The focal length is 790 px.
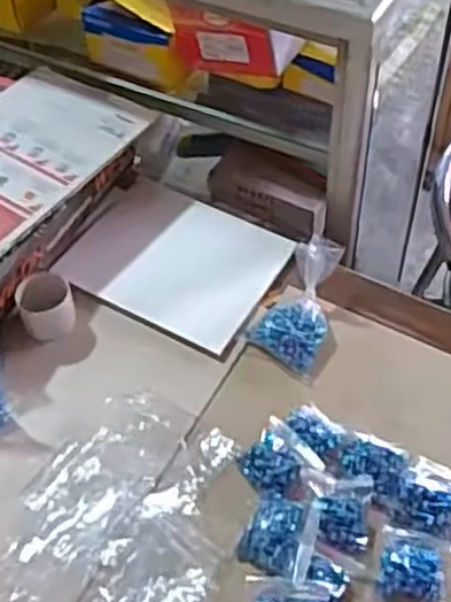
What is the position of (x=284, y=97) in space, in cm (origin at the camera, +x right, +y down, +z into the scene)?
(8.4, -29.3, 111.6)

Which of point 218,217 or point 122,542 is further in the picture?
point 218,217

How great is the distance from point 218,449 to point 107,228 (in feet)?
1.206

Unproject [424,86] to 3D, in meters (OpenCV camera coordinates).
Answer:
(0.337, -0.362, 1.298)

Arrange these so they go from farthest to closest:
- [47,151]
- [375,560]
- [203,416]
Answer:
[47,151]
[203,416]
[375,560]

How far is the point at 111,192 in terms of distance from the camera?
1089mm

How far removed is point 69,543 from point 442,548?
35.9 centimetres

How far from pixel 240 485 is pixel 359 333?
0.752 feet

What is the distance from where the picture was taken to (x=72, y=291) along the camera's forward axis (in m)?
0.976

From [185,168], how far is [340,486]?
0.709 m

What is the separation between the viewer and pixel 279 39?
98.7 centimetres

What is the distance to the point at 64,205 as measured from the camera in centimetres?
95.9

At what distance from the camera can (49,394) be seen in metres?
0.921

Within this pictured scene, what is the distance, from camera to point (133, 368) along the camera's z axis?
93.4 cm

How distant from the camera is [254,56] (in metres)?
1.000

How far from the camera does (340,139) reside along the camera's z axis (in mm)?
931

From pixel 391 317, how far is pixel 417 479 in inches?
9.13

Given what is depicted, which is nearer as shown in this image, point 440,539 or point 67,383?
point 440,539

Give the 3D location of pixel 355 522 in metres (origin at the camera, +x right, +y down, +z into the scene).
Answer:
(0.128, 0.214, 0.802)

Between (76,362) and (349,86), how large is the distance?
443 millimetres

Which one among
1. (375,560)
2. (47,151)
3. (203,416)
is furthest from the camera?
(47,151)

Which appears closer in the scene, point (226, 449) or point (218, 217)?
point (226, 449)

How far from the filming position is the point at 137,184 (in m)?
1.118
